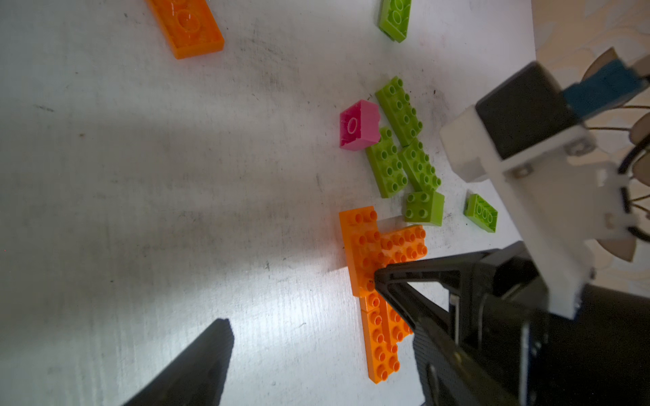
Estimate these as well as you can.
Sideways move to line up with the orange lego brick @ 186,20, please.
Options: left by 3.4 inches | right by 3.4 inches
left by 3.4 inches
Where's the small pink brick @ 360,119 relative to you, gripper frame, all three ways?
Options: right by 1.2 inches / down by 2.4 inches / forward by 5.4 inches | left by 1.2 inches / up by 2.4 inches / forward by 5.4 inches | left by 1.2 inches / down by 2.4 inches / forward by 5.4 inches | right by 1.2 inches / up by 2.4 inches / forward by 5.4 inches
right by 1.2 inches / up by 2.4 inches / forward by 5.4 inches
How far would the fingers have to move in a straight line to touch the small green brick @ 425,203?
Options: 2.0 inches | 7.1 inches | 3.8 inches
7.1 inches
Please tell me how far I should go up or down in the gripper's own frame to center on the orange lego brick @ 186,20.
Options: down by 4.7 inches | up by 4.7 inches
up by 4.7 inches
